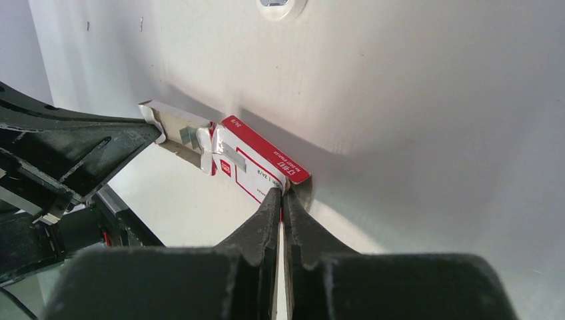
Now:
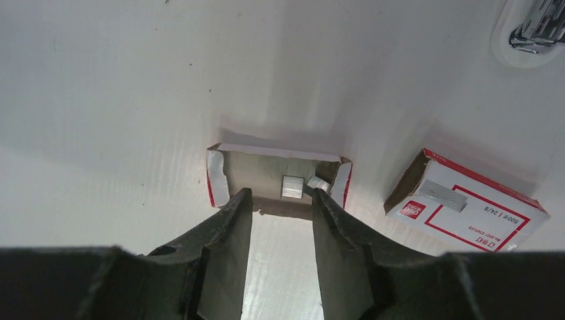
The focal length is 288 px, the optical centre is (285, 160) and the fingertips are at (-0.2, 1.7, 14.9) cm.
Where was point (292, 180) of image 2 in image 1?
[185, 134]
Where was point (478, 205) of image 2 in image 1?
[252, 166]
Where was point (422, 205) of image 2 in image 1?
[228, 164]
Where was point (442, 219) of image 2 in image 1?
[241, 178]
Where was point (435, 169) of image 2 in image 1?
[225, 133]
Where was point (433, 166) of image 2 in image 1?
[224, 130]
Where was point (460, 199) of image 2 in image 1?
[241, 160]
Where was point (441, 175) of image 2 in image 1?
[229, 138]
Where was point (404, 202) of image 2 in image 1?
[218, 160]
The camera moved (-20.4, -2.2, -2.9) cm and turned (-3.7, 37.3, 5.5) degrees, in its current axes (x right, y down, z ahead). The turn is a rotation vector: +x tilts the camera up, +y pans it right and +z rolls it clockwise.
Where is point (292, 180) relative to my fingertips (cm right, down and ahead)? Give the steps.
Match in image 1: (185, 134)
Lens distortion: small
Without the rotation = (185, 134) rotated by (3.7, -37.3, -5.5) degrees = (-159, 119)
Disparity in x = -159 - 292 = -451 px
Pixels from centre = -159 - 285 = -444 px
Depth = (focal length · move right - pixels from centre · move ahead) / disparity = (288 · (-20.4) - (-444) · (-2.9)) / (-451) = (-5875.2 - 1287.6) / (-451) = -7162.8 / (-451) = 15.9 cm
Right of the camera = (x - centre x) · depth / focal length = (292 - 285) · 15.9 / 288 = 0.4 cm
Down from the camera = (y - centre y) · depth / focal length = (180 - 160) · 15.9 / 288 = 1.1 cm
From the fingertips = (right, down, depth) - fingertips = (0.4, 1.1, 15.9) - (-0.2, 1.7, 14.9) = (0.6, -0.6, 1.0) cm
Between the fingers? maybe
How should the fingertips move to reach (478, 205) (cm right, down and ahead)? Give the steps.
Match in image 1: (252, 166)
Lens distortion: small
Without the rotation = (252, 166) rotated by (3.7, -37.3, -5.5) degrees = (9, 161)
Disparity in x = 9 - 478 = -469 px
Pixels from centre = 9 - 285 = -276 px
Depth = (focal length · move right - pixels from centre · move ahead) / disparity = (288 · (-20.4) - (-276) · (-2.9)) / (-469) = (-5875.2 - 800.4) / (-469) = -6675.6 / (-469) = 14.2 cm
Right of the camera ≈ 9.7 cm
Down from the camera ≈ 2.2 cm
From the fingertips = (right, down, depth) - fingertips = (9.7, 2.2, 14.2) - (-0.2, 1.7, 14.9) = (9.9, 0.5, -0.7) cm
Between the fingers? no
